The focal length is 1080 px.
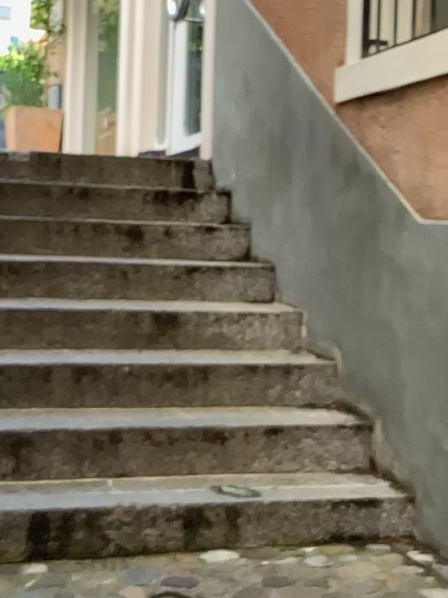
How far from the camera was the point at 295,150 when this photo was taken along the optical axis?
4.30 m

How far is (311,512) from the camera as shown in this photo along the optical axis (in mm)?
3365

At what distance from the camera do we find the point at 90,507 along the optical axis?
10.3 ft

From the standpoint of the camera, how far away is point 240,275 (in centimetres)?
454

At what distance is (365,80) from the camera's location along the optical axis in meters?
3.68

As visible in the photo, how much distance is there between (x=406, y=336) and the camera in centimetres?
347

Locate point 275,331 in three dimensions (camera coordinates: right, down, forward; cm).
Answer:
(20, 12, 420)

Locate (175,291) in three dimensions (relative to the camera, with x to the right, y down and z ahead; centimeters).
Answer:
(-20, -3, 435)

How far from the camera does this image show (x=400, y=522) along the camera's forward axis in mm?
3362

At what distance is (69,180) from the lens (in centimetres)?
494

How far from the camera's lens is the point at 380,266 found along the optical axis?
3.61 m
